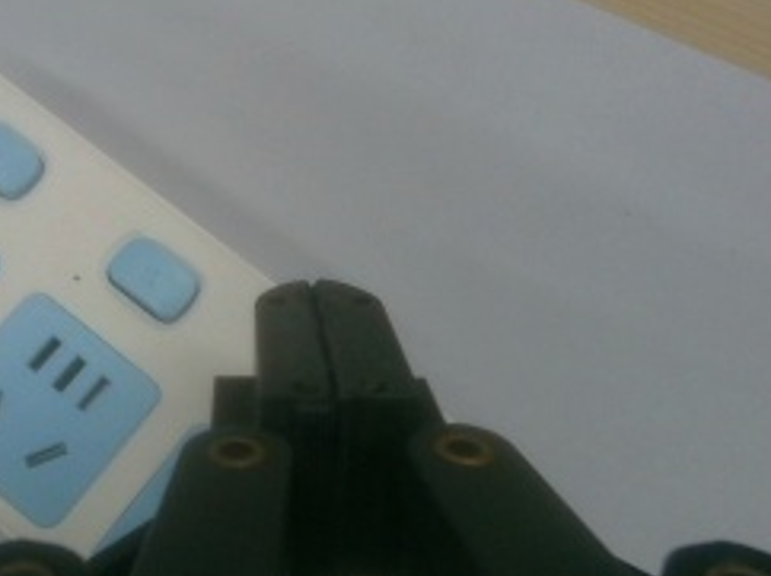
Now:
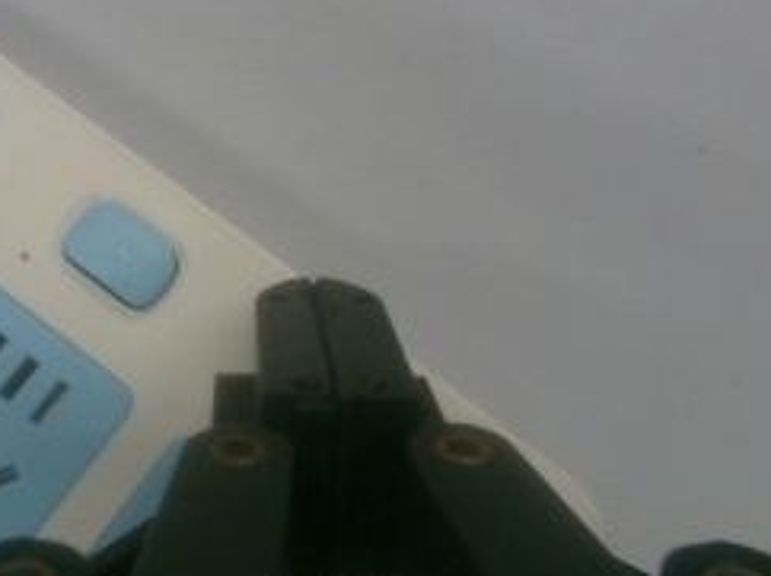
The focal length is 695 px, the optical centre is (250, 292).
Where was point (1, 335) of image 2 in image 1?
[56, 339]
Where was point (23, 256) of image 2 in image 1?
[76, 277]
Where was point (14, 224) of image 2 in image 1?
[69, 253]
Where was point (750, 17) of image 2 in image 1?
[669, 105]
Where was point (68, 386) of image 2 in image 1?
[108, 381]
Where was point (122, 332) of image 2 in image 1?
[153, 340]
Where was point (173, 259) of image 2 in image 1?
[195, 283]
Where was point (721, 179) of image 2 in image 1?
[647, 236]
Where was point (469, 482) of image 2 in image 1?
on the gripper
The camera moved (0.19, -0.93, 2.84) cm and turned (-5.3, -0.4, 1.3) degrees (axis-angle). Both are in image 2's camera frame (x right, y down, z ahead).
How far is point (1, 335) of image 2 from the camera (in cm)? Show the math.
Same point in image 1: (56, 339)
Lens distortion: small
With the camera's turn undone = (56, 339) rotated by (5.3, 0.4, -1.3) degrees = (62, 279)
Shift in x = 62 − 1 = 61 px
Pixels from centre = 62 − 250 = -188 px
Depth = (focal length × move right − pixels from centre × move ahead) / shift = (695 × 0.19 − (-188) × 2.84) / 61 = (132.05 − (-533.92)) / 61 = 665.97 / 61 = 10.9 cm
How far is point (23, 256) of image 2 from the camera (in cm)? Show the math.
Same point in image 1: (76, 277)
Lens distortion: small
With the camera's turn undone = (76, 277) rotated by (5.3, 0.4, -1.3) degrees = (79, 216)
Shift in x = 79 − 23 = 56 px
Pixels from centre = 79 − 250 = -171 px
Depth = (focal length × move right − pixels from centre × move ahead) / shift = (695 × 0.19 − (-171) × 2.84) / 56 = (132.05 − (-485.64)) / 56 = 617.69 / 56 = 11.0 cm
